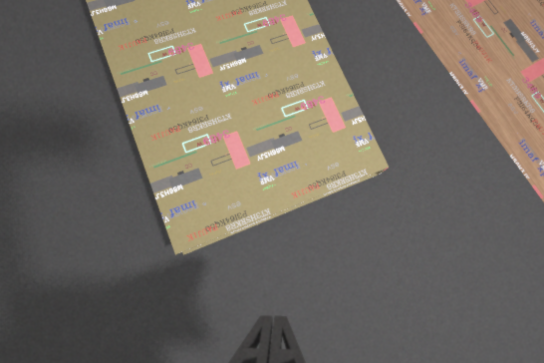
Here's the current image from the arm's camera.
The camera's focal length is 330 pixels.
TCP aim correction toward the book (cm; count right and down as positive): -3.9, -6.7
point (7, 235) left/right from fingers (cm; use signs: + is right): -17.0
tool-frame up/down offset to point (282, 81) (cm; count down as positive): -7.0
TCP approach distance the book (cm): 12.7
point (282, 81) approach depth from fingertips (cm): 13.4
